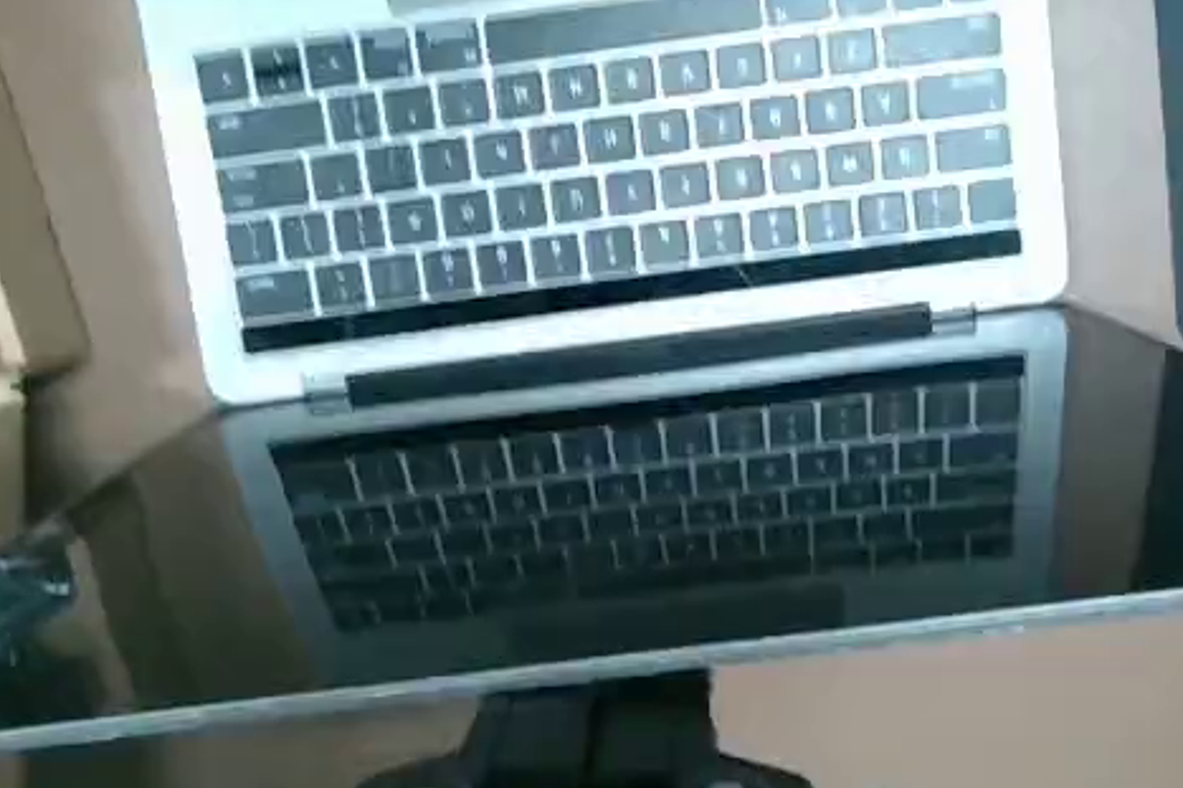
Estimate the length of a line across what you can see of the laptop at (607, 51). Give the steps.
Actual size ≈ 30.6 cm
Opposite edges: (154, 88), (1046, 17)
Apparent size = √((1046 - 154)² + (88 - 17)²) = 895 px
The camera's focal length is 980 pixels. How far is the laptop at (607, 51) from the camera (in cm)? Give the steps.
Depth = focal length · actual size / apparent size = 980 · 30.6 / 895 = 33.5 cm
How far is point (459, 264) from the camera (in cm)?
34.2
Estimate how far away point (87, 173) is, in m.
0.343
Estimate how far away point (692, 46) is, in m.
0.333
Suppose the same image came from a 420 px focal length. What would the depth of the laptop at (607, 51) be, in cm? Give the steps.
Depth = focal length · actual size / apparent size = 420 · 30.6 / 895 = 14.4 cm
